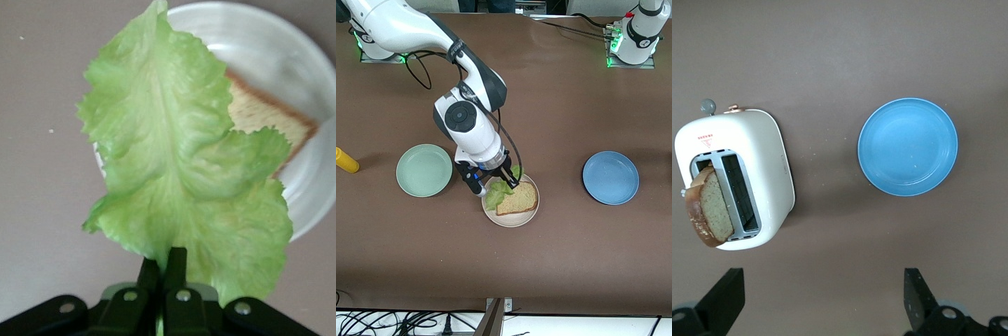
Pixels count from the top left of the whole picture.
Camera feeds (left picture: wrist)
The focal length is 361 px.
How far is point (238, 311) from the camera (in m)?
0.107
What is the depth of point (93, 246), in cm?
37.6
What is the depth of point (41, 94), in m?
0.334
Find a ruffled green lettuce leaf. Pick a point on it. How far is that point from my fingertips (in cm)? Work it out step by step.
Where the fingertips would meet: at (167, 269), depth: about 16.4 cm
Ruffled green lettuce leaf: at (175, 184), depth: about 14.8 cm
Forward = object depth - fingertip depth = 14.8 - 16.4 = -1.6 cm
Right of the fingertips: about 0.4 cm
Down from the fingertips: about -4.1 cm
Straight-line distance = sqrt(forward^2 + right^2 + down^2) = sqrt((-1.6)^2 + 0.4^2 + (-4.1)^2) = 4.4 cm
